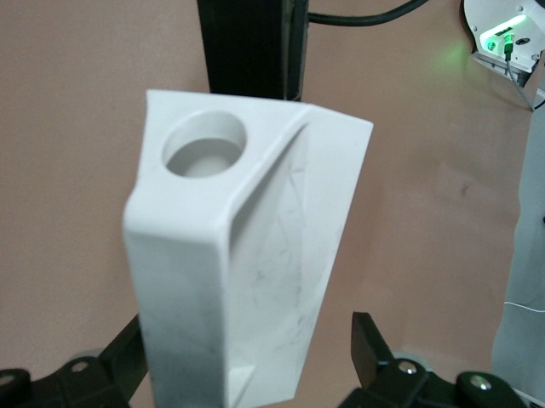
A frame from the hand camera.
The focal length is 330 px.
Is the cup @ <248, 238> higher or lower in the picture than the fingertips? higher
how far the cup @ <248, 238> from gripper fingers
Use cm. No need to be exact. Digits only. 9
